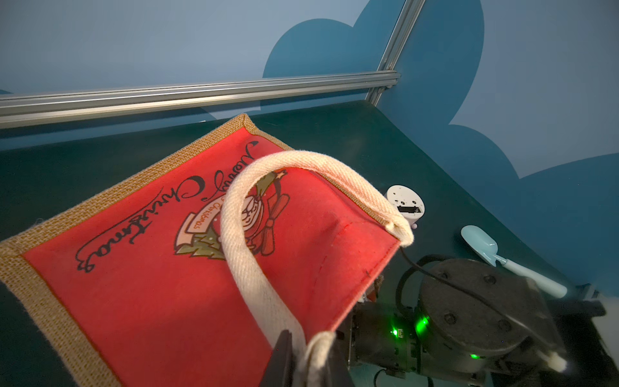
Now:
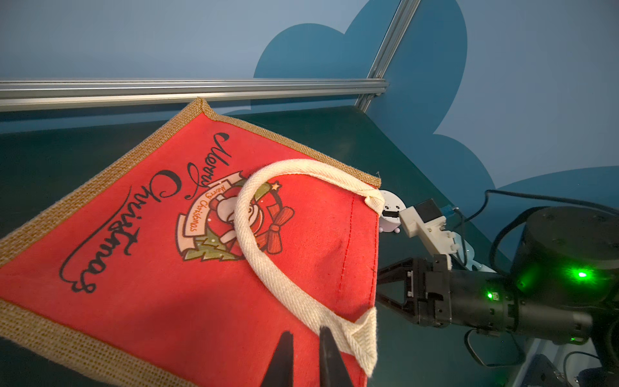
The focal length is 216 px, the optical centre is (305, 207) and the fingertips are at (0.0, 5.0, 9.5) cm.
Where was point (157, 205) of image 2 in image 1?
[176, 204]
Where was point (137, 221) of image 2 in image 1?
[153, 216]
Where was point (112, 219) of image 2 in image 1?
[136, 213]
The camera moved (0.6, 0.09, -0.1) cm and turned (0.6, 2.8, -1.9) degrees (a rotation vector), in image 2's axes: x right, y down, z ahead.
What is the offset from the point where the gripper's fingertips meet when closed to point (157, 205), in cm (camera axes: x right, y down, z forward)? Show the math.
Same point in image 1: (176, 204)
Lens distortion: small
Corrected for the turn = (176, 204) rotated by (-0.6, -2.8, 1.9) degrees = (161, 202)
Disparity in x = 161 - 157 = 4 px, too small to triangulate
Depth ≈ 20.1 cm
Right of the camera = (x - centre x) · depth / focal length = (157 - 305) · 20.1 / 216 = -13.8 cm
Down from the camera = (y - centre y) · depth / focal length = (205 - 207) · 20.1 / 216 = -0.2 cm
From the fingertips = (right, down, depth) - fingertips = (-13.8, -0.2, 20.1) - (0.0, 5.0, 9.5) = (-13.8, -5.2, 10.6) cm
Would the fingertips close on that exact spot? no
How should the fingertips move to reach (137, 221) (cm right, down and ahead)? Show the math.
Same point in image 1: (153, 216)
Lens distortion: small
Corrected for the turn = (153, 216) rotated by (-0.6, -2.8, 1.9) degrees = (136, 213)
Disparity in y = 213 - 221 = -8 px, too small to triangulate
Depth ≈ 18.8 cm
Right of the camera = (x - centre x) · depth / focal length = (137 - 305) · 18.8 / 216 = -14.6 cm
Down from the camera = (y - centre y) · depth / focal length = (221 - 207) · 18.8 / 216 = 1.2 cm
From the fingertips = (right, down, depth) - fingertips = (-14.6, 1.2, 18.8) - (0.0, 5.0, 9.5) = (-14.6, -3.8, 9.3) cm
Would the fingertips close on that exact spot? no
